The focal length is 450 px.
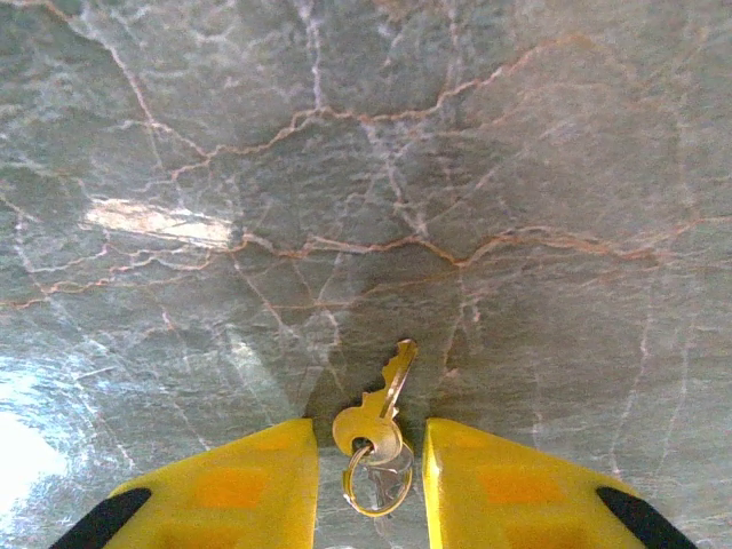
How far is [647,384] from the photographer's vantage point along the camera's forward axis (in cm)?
8.3

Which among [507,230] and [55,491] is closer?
[507,230]

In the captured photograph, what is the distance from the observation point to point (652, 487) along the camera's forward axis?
0.324 ft

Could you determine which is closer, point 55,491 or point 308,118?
point 308,118

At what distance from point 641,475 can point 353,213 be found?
0.284 feet

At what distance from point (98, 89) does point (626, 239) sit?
0.08 metres

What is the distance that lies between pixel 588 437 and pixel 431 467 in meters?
0.04

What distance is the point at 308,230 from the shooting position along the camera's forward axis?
0.222 ft

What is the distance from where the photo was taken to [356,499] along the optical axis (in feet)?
0.34

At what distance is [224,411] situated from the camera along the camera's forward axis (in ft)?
0.29

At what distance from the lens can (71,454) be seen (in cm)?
9.8

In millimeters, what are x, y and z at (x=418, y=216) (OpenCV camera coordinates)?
(7, -8, 66)

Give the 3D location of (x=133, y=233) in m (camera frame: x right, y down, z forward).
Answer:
(-0.037, -0.006, 0.069)

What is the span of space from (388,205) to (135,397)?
6.4 cm

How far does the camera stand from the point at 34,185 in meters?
0.07

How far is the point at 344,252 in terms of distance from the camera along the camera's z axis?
70mm

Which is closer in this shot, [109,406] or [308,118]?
[308,118]
